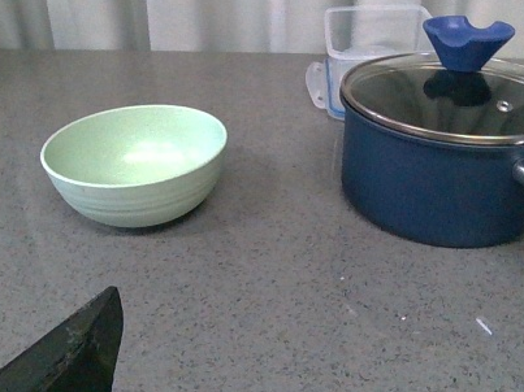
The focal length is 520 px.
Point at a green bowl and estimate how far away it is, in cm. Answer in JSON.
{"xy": [135, 165], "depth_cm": 43.9}
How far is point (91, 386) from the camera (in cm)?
8.6
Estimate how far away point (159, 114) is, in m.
0.44
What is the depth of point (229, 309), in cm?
31.5
